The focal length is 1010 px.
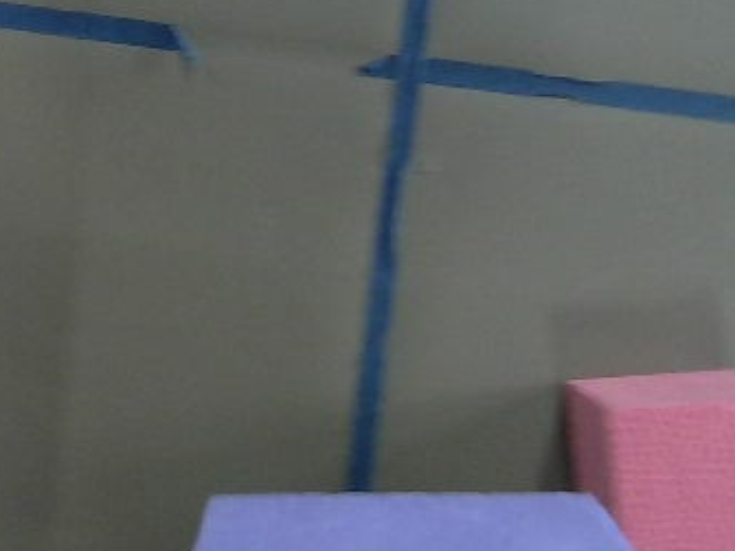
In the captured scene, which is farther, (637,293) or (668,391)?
(637,293)

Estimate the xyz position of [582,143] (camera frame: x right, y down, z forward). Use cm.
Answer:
(8.0, -4.9, 38.0)

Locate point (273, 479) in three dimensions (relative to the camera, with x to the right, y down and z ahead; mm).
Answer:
(-36, 77, 386)

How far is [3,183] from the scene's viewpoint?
38.1cm

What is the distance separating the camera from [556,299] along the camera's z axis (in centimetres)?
38.3

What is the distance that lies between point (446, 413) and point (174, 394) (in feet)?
0.338

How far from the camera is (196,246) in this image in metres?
0.382

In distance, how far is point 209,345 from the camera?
15.12 inches

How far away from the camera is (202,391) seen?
0.385 metres

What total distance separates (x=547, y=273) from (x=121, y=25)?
18.6 centimetres

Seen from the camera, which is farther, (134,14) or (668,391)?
(134,14)

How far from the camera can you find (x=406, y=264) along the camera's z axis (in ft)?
1.254

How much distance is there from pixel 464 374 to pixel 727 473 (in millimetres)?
100

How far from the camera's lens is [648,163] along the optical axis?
1.246 feet

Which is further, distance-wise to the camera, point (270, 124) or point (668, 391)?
point (270, 124)

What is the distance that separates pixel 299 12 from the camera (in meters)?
0.377

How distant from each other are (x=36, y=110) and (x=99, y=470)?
139 mm

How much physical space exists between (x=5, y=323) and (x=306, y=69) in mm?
150

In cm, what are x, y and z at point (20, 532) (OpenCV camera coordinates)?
(-13.3, 9.8, 38.8)

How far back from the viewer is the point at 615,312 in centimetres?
38.3

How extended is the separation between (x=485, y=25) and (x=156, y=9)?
0.124 metres
